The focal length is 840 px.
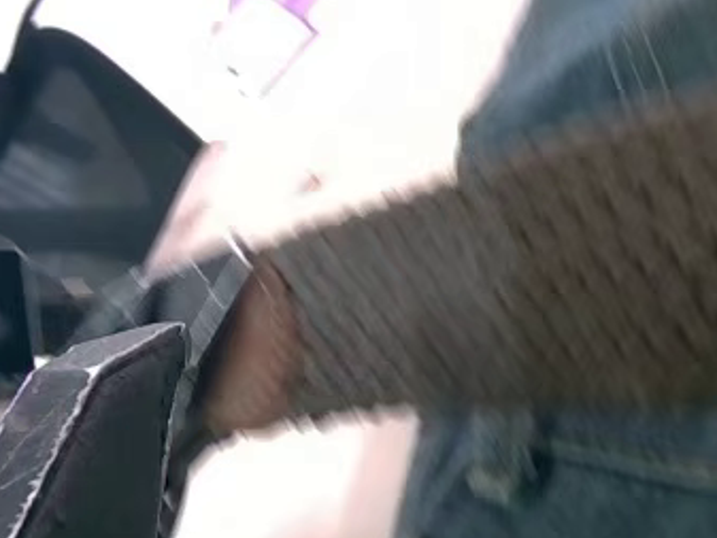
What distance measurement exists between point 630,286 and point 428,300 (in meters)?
0.030

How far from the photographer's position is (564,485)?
0.175 m

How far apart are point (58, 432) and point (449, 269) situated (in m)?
0.047

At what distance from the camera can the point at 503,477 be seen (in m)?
0.192

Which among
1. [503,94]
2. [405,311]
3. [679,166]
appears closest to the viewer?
[679,166]

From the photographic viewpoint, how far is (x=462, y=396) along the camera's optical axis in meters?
0.100

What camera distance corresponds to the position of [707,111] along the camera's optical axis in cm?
7.0

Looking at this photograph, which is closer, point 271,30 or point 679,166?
point 679,166

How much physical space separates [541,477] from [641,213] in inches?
4.71

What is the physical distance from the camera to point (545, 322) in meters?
0.090

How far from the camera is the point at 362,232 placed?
110mm

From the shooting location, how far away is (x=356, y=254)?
0.112 metres

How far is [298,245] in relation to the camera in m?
0.121

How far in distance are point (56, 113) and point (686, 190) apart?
40.71 inches

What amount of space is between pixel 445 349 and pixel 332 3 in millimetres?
615

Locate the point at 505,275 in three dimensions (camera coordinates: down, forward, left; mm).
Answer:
(1, 91, -16)

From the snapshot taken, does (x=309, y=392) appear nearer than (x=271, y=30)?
Yes

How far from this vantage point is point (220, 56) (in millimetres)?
708

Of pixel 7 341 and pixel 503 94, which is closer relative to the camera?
pixel 7 341

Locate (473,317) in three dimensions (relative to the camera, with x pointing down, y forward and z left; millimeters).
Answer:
(6, 96, -13)

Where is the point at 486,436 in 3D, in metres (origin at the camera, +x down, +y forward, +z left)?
(0.040, 0.200, -0.031)

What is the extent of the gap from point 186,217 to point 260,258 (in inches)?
24.39

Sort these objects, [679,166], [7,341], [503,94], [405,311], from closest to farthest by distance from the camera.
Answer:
[679,166] → [405,311] → [7,341] → [503,94]
